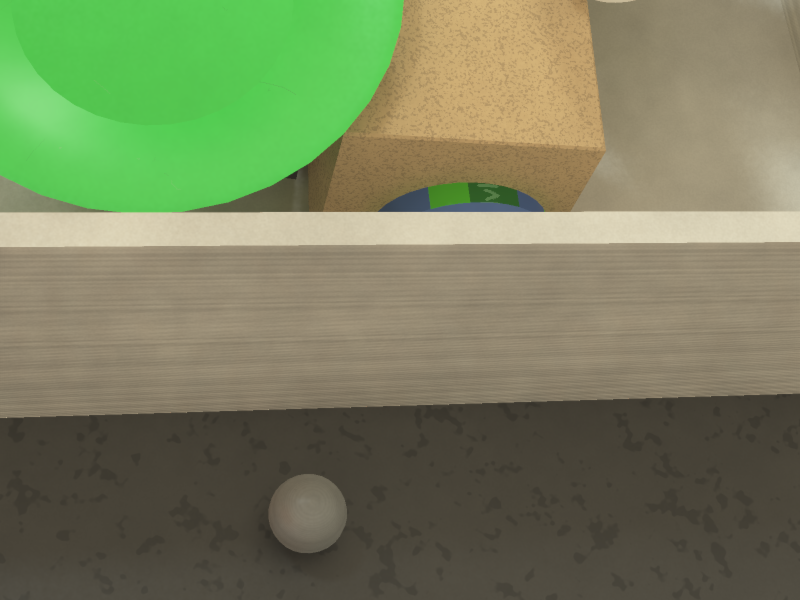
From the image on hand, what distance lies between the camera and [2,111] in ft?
1.35

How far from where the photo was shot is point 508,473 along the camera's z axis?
1.578 feet

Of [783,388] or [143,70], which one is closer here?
[143,70]

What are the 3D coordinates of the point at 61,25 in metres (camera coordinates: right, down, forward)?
(-0.104, -0.085, 0.432)

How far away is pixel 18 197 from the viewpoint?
1.606 feet

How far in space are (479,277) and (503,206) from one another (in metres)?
0.06

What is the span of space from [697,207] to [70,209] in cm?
23.5

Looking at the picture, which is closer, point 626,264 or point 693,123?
point 626,264

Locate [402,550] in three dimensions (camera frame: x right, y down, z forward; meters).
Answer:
(0.001, 0.083, 0.462)

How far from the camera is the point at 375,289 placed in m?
0.40

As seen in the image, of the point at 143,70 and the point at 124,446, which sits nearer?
the point at 143,70

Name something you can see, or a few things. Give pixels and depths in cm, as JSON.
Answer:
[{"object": "ball", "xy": [307, 513], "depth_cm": 43.7}]

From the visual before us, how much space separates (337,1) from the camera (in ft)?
1.43

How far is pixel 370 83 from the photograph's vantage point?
0.42 meters

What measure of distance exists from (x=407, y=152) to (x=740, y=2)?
8.78 inches

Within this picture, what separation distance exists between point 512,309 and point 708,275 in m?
0.06

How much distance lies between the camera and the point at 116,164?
0.41 m

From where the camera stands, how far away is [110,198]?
40.2 cm
